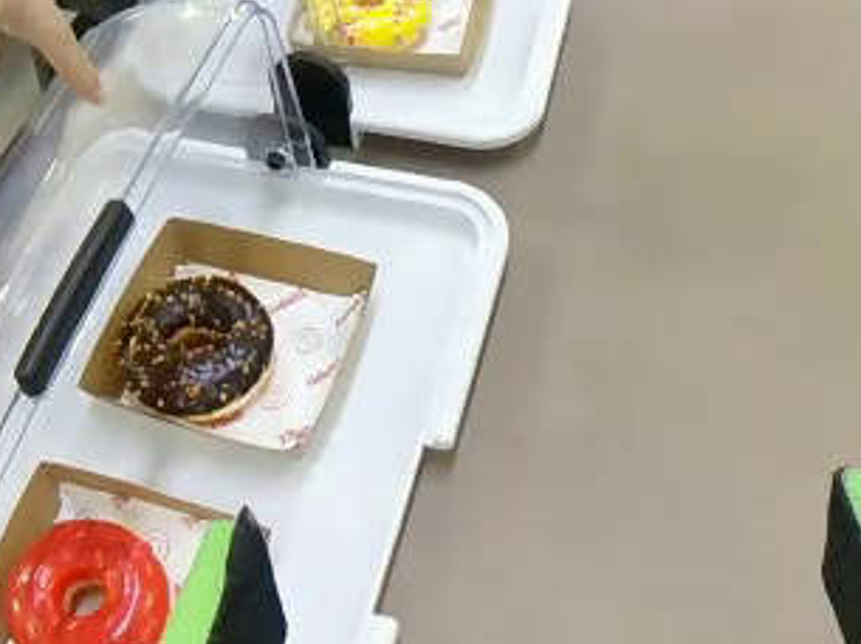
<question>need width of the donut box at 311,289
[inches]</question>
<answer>5.8 in.</answer>
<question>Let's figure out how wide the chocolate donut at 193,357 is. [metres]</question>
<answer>0.090 m.</answer>
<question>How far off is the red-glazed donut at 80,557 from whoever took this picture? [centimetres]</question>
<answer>48.7 cm.</answer>
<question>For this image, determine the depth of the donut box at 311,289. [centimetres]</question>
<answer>62.4 cm.</answer>
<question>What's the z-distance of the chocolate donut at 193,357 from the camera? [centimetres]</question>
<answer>56.7 cm.</answer>
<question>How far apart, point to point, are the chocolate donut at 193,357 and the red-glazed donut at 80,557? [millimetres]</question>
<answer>133 mm.</answer>
